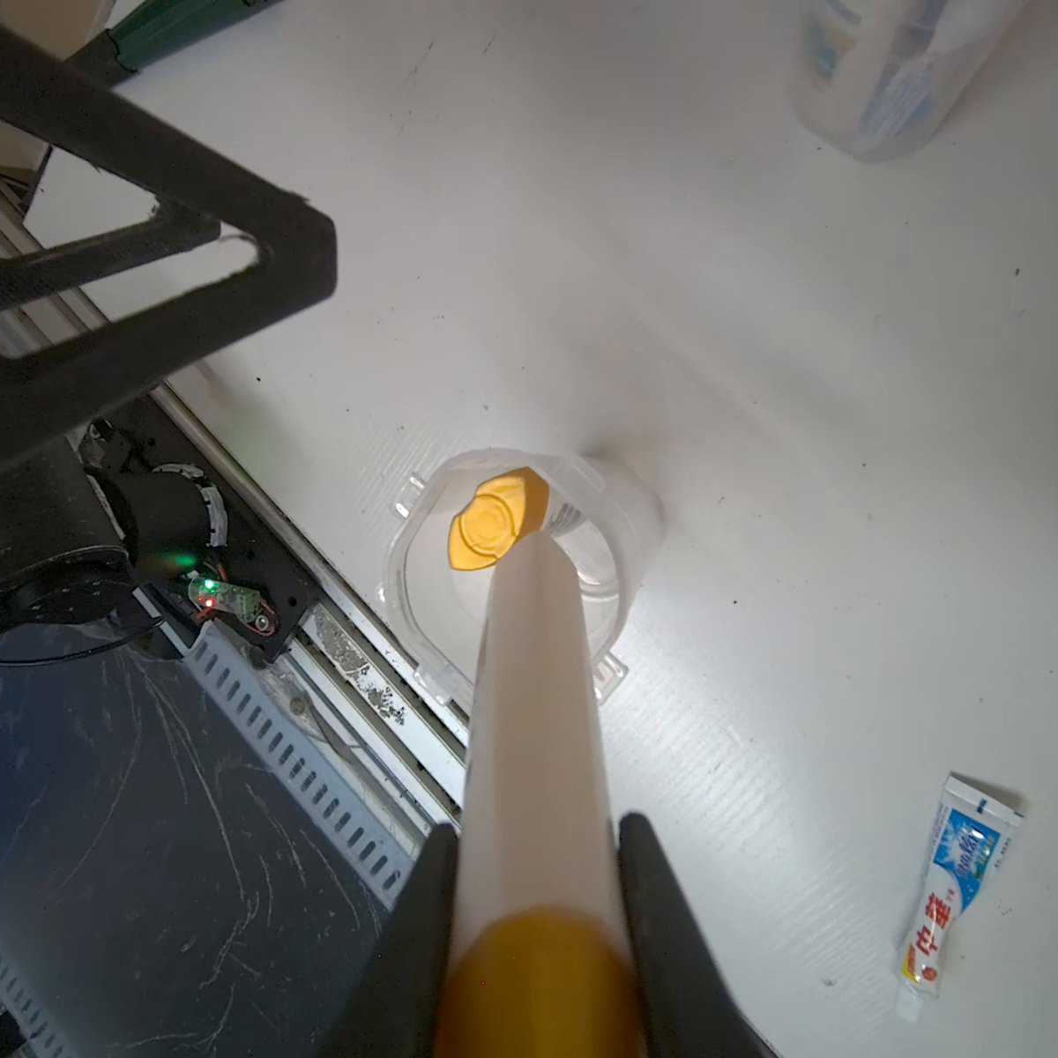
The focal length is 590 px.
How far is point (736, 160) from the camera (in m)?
0.277
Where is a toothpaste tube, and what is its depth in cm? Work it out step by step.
Pixel: (976, 828)
Endpoints: (900, 973), (987, 796)
Span in the image = sqrt((987 - 900)^2 + (973 - 796)^2) = 197 px
Actual span ≈ 9.3 cm
Distance from the camera = focal length * actual span / span in the image = 590 * 9.3 / 197 = 27.9 cm
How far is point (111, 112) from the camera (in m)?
0.087
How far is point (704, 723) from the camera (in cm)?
30.5
